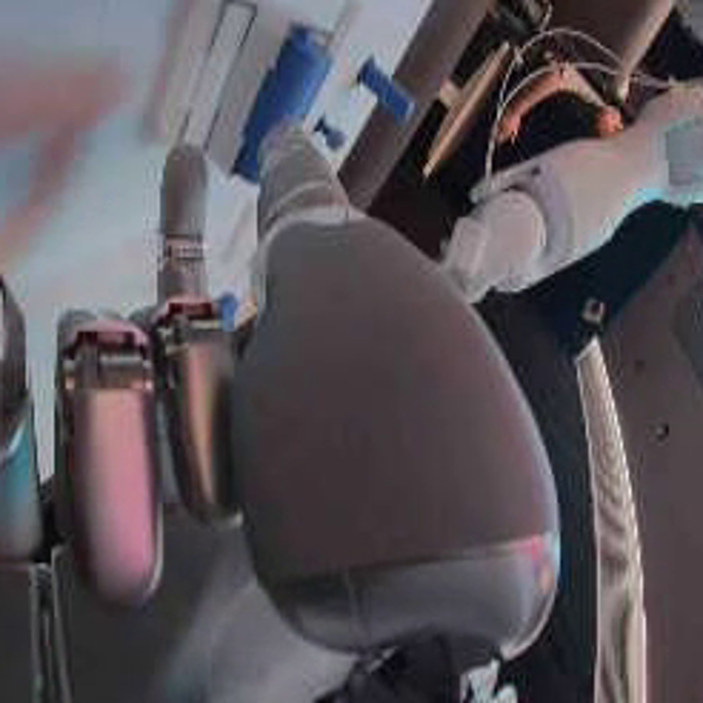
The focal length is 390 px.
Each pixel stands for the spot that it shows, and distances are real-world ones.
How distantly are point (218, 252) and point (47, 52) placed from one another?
19.5 cm

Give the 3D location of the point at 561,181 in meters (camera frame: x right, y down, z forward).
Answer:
(0.250, -0.143, 0.405)

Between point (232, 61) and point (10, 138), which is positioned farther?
point (232, 61)

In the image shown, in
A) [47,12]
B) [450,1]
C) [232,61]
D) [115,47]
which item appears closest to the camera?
[47,12]

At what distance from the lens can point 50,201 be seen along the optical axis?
100 mm

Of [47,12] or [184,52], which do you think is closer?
[47,12]

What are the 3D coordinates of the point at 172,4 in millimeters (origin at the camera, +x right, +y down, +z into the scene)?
(-53, -89, 92)

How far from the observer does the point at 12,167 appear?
0.078 meters

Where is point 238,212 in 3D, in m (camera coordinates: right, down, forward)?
(-0.075, -0.075, 0.244)

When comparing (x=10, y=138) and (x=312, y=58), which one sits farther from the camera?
(x=312, y=58)

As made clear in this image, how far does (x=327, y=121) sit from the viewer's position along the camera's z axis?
257 millimetres

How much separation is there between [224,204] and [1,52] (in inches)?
6.46

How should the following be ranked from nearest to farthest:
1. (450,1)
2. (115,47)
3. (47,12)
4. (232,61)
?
1. (47,12)
2. (115,47)
3. (232,61)
4. (450,1)

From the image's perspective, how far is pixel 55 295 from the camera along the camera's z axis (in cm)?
13.3

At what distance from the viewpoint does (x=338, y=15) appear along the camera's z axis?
0.180m

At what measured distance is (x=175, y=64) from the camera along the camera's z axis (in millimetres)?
111

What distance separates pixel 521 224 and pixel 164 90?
1.244 feet

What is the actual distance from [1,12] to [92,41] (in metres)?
0.031

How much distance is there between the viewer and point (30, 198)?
91 millimetres

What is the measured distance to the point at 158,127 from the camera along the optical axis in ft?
0.412

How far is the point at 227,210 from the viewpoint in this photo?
22.6 cm

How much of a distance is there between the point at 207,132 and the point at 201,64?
0.032 metres

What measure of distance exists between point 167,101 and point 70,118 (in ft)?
0.138
